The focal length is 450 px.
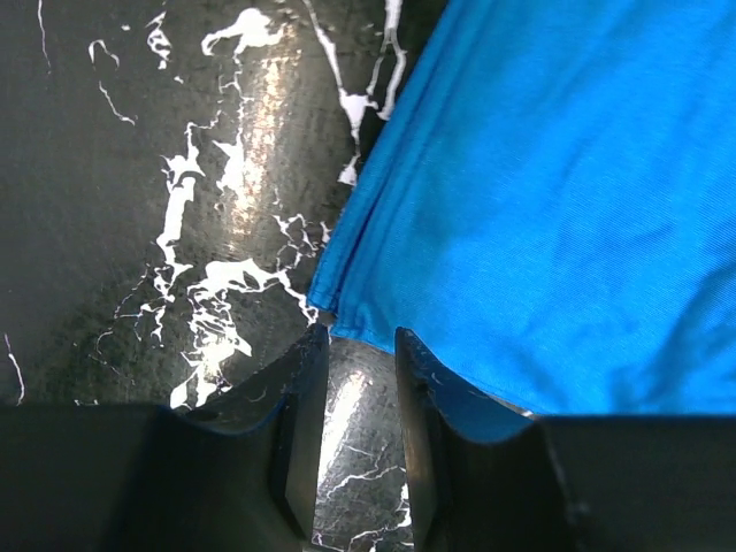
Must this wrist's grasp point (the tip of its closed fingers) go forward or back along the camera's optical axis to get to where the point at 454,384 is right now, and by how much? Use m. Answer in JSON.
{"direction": "back", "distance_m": 0.054}

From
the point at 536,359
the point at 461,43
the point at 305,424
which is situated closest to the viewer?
the point at 305,424

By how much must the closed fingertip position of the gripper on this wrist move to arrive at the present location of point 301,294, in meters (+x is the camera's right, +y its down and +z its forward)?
(-0.023, -0.014, 0.013)

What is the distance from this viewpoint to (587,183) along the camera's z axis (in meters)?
0.134

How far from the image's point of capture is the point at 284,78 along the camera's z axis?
0.415 feet

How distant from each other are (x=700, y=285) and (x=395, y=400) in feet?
0.386

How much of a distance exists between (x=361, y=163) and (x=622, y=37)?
0.253ft

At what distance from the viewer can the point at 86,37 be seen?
0.403ft

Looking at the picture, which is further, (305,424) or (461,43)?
(461,43)

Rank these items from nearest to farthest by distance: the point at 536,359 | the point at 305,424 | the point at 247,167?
the point at 305,424
the point at 247,167
the point at 536,359

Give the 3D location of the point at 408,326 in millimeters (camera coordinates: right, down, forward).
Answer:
(14, 16, 159)

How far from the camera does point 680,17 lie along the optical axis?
0.373 feet

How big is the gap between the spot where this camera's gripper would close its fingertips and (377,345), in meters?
0.016

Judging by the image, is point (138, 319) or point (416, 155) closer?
point (416, 155)

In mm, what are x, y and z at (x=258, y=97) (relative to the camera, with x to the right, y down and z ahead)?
(-32, -53, 129)

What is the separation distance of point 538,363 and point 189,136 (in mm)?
142

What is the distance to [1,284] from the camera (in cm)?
16.4

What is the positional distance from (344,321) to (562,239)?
0.077 m

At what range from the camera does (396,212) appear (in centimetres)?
14.1

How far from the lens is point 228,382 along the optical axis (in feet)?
0.605

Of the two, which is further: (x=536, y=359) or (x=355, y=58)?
(x=536, y=359)

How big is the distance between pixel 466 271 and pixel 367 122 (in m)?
0.057

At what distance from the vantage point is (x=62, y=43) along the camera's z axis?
12.4 centimetres

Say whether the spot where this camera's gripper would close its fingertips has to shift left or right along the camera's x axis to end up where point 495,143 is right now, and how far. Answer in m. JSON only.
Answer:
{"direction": "right", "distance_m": 0.038}

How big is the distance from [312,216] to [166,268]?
57 millimetres

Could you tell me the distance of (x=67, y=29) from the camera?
0.400 ft

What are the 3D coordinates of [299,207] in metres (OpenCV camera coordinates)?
(-0.023, -0.024, 0.146)
